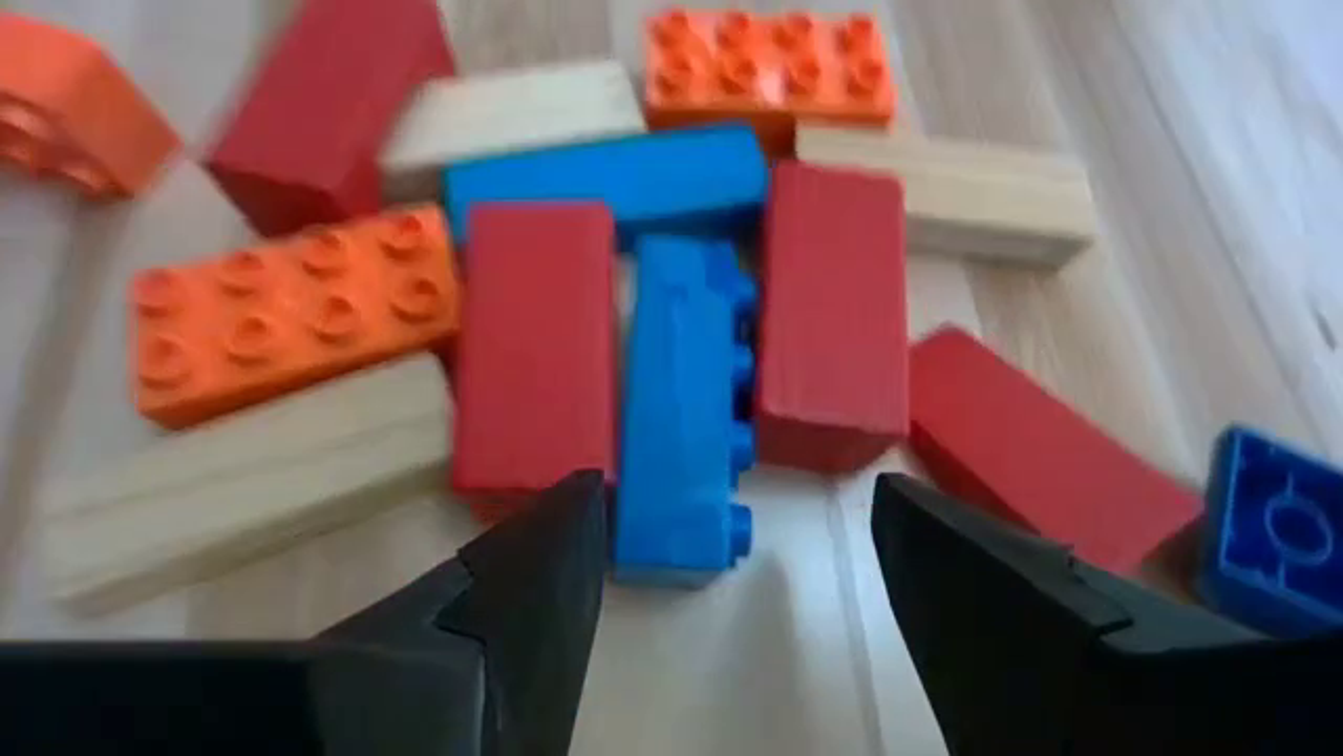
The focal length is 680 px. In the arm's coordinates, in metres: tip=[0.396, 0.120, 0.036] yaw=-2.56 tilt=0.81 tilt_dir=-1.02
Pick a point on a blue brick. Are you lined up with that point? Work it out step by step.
Blue brick: at (687, 400)
Spot straight below the gripper: (741, 511)
Offset right in the picture ≈ -0.009 m
Offset up in the picture ≈ 0.020 m
Picture right, in the arm's axes = (cos(yaw), sin(yaw)) = (cos(-2.56), sin(-2.56)) = (-0.836, -0.549)
Picture up, in the arm's axes = (-sin(yaw), cos(yaw)) = (0.549, -0.836)
Move = offset right * picture right + offset up * picture up = -0.009 * (-0.836, -0.549) + 0.020 * (0.549, -0.836) = (0.019, -0.012) m
New position = tip + move = (0.396, 0.120) + (0.019, -0.012) = (0.415, 0.108) m
Length of the move = sqrt(0.019^2 + (-0.012)^2) = 0.022 m
Lined up (within 0.02 m)? 0.022 >= 0.02, so no
